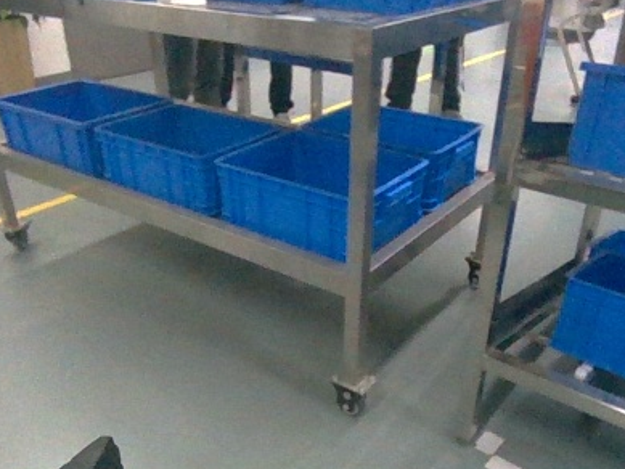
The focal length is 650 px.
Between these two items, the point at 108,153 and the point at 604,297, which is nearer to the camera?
the point at 604,297

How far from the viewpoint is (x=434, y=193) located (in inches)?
66.71

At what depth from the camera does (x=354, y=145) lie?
1.266 m

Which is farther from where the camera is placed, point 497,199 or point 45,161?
point 45,161

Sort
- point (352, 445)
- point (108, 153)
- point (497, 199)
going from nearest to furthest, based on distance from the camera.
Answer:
point (497, 199), point (352, 445), point (108, 153)

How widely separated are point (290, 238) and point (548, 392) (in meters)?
0.666

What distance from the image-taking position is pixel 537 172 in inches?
44.94

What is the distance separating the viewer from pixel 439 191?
1.709 m

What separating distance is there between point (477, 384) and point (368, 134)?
58.2 centimetres

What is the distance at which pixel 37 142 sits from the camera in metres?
2.051

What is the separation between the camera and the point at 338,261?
1458 mm

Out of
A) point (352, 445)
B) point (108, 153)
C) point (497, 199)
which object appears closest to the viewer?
point (497, 199)

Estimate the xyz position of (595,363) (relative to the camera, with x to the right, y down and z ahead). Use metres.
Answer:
(0.582, 0.266, 1.299)

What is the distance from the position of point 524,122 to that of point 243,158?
785 millimetres

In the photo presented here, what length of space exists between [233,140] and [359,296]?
0.771 meters

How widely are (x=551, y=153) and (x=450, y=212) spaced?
0.504m

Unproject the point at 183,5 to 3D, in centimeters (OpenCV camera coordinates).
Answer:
(-28.4, -50.7, 151.2)

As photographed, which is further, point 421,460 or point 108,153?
point 108,153

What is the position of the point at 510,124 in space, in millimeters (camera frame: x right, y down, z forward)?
(341, -189, 1135)

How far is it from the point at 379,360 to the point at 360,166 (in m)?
0.684

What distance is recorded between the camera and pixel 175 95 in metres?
2.777

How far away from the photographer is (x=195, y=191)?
1678 millimetres

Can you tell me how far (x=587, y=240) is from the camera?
1.864 m
